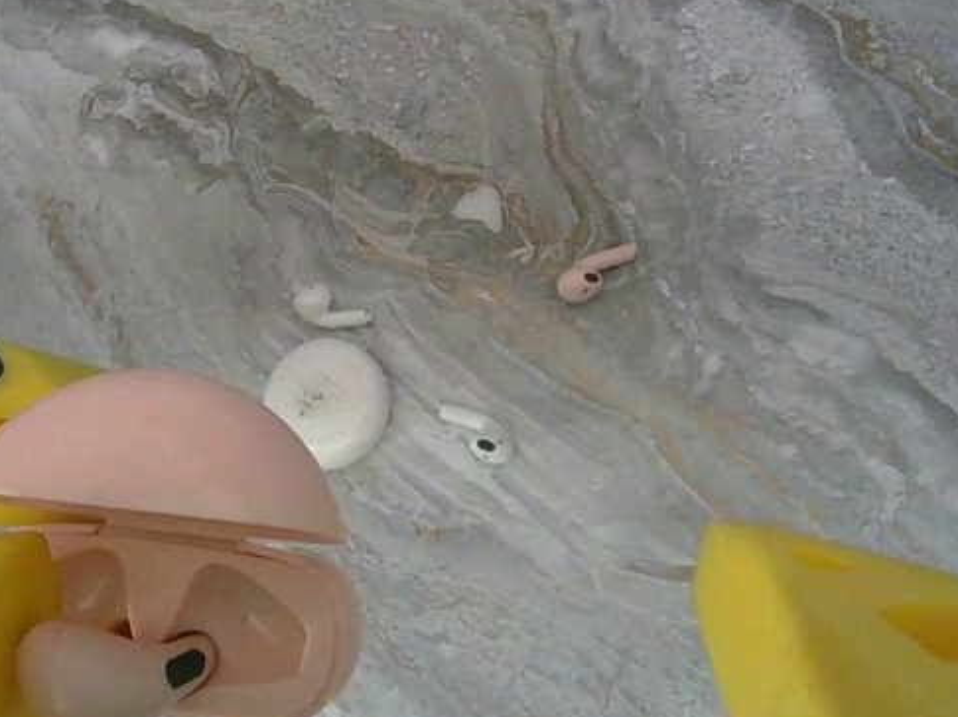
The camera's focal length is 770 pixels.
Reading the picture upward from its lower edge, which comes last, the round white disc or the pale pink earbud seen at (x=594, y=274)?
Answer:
the pale pink earbud
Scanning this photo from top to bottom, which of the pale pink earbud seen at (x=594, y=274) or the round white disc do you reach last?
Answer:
the round white disc
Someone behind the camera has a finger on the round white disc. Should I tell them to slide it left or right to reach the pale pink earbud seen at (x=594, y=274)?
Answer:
right
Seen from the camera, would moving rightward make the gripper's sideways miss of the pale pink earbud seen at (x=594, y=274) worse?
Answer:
no
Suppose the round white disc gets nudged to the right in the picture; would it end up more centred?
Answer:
yes
